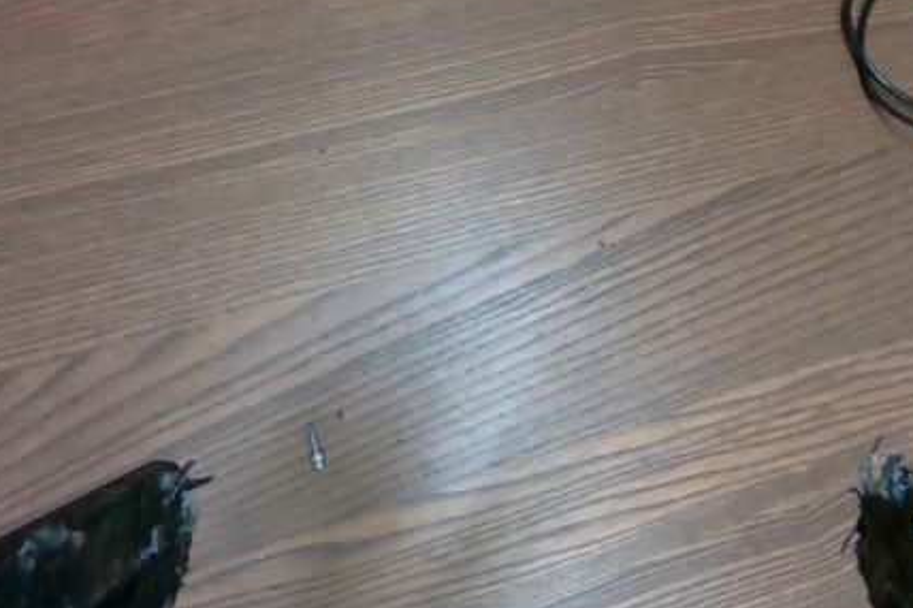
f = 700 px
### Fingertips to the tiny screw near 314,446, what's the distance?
29.5 centimeters.

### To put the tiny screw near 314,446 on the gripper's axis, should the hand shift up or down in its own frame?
Down.

